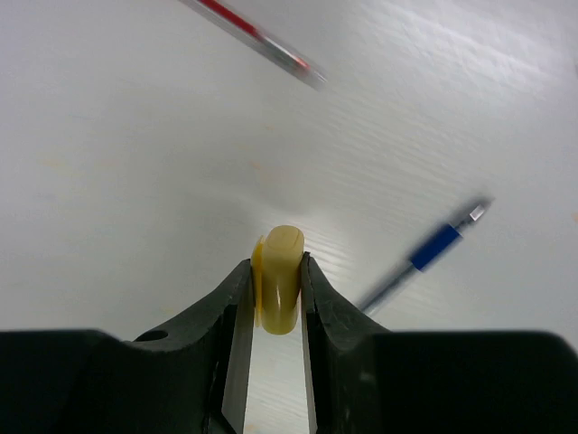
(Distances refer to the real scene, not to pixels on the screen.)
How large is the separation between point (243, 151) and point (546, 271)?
0.610 ft

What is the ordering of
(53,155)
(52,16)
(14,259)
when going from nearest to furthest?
(52,16) < (53,155) < (14,259)

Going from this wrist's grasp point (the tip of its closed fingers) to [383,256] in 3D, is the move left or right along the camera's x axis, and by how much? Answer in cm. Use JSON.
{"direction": "right", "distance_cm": 5.9}

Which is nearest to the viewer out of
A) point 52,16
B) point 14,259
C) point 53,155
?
point 52,16

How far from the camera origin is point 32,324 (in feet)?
0.78

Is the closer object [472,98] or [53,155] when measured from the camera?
[472,98]

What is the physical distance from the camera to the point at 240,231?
0.21 meters

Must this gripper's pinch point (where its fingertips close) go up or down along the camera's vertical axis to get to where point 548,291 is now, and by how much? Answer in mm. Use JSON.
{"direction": "down", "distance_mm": 23}

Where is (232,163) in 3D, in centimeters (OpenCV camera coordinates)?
(-3.2, -3.1, 19.4)

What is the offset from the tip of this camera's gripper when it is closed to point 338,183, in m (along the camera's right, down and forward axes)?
(0.031, -0.039, 0.045)

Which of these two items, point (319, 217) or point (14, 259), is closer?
point (319, 217)

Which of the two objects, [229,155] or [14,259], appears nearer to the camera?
[229,155]

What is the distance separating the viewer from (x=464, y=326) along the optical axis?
21.9cm

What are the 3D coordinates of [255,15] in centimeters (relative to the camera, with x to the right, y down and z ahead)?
(-1.7, -9.8, 17.0)

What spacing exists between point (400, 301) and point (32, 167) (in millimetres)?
228

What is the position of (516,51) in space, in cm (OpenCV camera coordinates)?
(10.7, -8.0, 16.8)

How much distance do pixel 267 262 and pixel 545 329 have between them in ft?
0.63

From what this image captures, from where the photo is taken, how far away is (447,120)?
0.18m

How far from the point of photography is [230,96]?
18.3 cm

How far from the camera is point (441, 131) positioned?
18.2 centimetres

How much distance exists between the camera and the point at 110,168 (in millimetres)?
199

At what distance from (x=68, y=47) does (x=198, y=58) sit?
0.07m

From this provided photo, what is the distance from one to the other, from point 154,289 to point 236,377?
0.19 m

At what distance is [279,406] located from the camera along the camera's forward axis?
6.1 cm

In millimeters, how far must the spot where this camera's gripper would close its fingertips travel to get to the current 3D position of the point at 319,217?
60

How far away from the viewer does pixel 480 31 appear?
0.17 meters

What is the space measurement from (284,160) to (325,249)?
0.06 m
